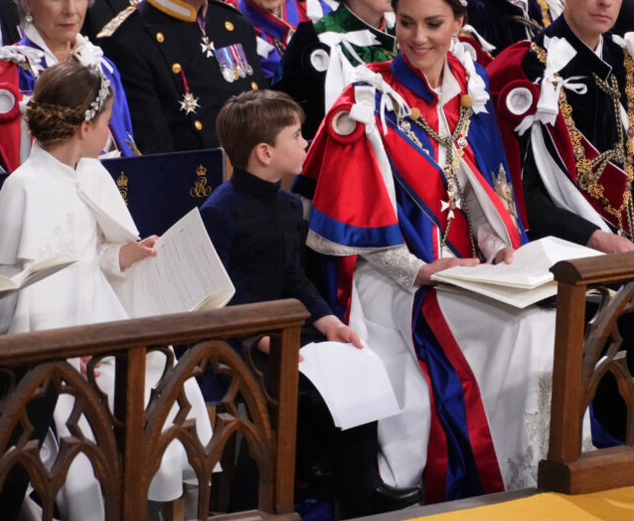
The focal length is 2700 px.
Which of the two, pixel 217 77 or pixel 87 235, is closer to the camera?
pixel 87 235

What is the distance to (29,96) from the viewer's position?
8835mm

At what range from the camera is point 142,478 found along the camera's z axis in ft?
21.5

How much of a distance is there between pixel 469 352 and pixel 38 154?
5.79 feet

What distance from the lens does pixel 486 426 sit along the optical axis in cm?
863

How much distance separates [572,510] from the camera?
292 inches

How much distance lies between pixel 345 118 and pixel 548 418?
4.23 feet

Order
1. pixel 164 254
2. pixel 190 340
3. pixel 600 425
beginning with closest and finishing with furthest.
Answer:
pixel 190 340, pixel 164 254, pixel 600 425

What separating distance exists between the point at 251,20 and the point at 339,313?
2.92 meters

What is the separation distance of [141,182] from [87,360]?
1670mm

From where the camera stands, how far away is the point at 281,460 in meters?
6.92

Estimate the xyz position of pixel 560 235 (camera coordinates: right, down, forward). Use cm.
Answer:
(89, -9, 983)

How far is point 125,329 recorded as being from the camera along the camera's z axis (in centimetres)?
641

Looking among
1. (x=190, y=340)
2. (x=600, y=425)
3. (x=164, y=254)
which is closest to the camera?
(x=190, y=340)

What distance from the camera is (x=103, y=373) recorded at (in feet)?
24.9

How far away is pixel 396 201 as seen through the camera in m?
9.28

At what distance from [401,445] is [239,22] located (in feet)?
9.04

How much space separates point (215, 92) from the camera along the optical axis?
1030cm

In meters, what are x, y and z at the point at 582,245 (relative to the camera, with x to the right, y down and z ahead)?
(0.96, -0.06, 9.71)

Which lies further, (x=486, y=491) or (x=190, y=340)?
(x=486, y=491)

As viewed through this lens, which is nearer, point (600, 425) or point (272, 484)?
point (272, 484)

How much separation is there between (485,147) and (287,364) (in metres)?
2.84

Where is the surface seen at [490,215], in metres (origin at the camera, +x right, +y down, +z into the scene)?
(0.59, -0.16, 9.25)
